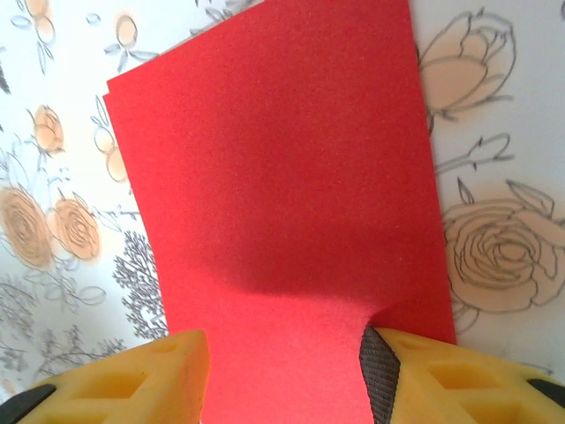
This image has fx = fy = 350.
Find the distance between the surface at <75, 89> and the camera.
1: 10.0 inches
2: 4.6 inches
2
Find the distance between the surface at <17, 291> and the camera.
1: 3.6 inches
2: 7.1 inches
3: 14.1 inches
2
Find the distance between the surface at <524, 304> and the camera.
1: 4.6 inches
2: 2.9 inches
2
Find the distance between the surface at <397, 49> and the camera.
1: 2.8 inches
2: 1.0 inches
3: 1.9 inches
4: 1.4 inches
1
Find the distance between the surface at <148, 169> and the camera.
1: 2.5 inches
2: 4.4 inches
2
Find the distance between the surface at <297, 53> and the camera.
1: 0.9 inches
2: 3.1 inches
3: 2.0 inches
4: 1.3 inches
2
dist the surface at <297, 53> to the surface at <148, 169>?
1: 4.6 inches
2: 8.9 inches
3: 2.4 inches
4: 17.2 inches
3
